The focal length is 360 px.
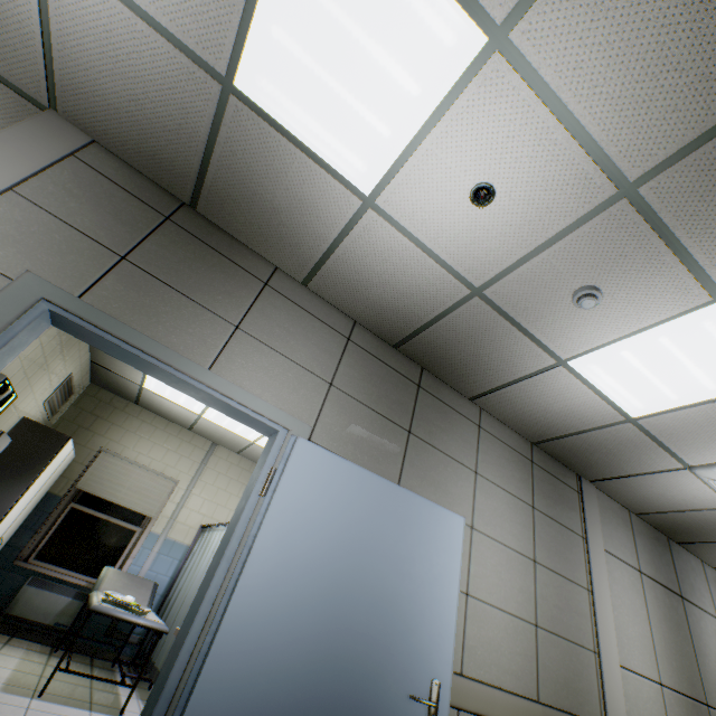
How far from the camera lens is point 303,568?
2029mm

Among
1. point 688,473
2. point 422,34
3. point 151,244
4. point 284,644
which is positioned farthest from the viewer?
point 688,473

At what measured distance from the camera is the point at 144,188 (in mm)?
2590

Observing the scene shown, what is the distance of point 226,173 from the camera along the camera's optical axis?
95.5 inches

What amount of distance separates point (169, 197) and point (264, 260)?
31.4 inches

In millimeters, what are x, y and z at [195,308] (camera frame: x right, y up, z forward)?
(-1107, 339, 2436)

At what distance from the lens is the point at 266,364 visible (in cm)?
256

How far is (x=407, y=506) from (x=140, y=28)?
3.24 meters

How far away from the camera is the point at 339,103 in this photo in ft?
6.31

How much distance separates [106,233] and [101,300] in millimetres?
503

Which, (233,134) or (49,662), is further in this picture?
(49,662)

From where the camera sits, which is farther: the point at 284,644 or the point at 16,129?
the point at 16,129

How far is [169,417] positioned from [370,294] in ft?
17.3

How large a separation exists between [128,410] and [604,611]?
23.8ft

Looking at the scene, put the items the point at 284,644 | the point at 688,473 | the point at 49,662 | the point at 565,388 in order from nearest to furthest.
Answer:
1. the point at 284,644
2. the point at 565,388
3. the point at 688,473
4. the point at 49,662

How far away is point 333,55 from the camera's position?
1.77 m

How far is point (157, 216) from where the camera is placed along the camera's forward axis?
255 cm

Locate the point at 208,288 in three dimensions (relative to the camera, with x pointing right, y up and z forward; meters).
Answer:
(-1.06, 0.50, 2.55)

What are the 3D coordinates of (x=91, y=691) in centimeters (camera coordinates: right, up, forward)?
(-277, -346, 371)

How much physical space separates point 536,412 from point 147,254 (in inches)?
140

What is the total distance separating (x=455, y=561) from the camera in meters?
2.51

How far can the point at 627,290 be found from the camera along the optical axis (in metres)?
2.30
